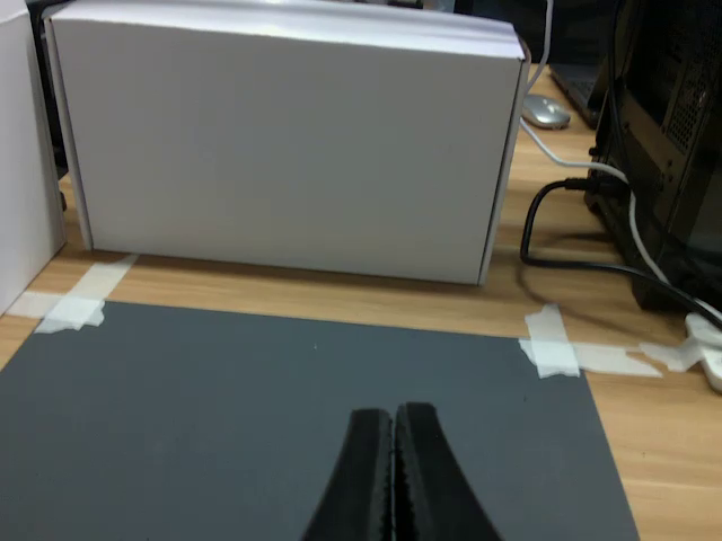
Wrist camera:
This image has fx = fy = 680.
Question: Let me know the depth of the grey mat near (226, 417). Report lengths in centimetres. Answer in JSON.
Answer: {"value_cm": 43.3}

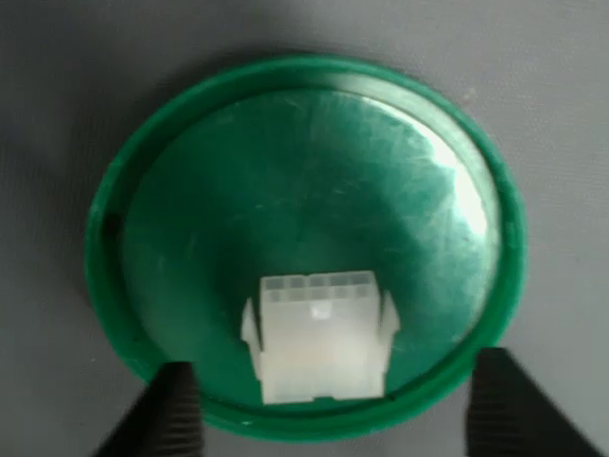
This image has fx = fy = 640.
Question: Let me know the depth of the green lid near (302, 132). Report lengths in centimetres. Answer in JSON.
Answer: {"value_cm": 12.2}

